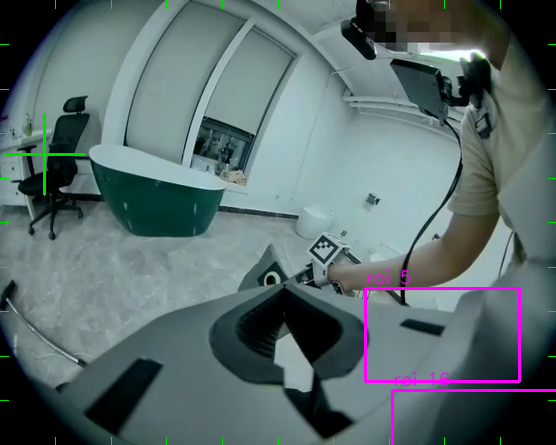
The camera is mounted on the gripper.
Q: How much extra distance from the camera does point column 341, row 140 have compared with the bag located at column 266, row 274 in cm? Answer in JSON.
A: {"value_cm": 179}
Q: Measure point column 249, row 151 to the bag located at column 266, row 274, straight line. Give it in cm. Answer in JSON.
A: {"value_cm": 183}
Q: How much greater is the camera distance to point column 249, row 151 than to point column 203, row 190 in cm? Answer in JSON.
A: {"value_cm": 82}
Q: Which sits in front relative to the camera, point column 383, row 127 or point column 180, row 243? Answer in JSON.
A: {"value": "point column 180, row 243"}
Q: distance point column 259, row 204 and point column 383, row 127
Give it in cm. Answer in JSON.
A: {"value_cm": 253}
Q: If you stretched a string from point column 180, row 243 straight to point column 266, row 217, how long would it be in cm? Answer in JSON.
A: {"value_cm": 141}
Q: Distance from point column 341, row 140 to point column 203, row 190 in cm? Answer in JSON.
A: {"value_cm": 259}
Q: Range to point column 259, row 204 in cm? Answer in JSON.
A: {"value_cm": 210}
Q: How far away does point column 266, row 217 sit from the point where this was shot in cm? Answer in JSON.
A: {"value_cm": 222}
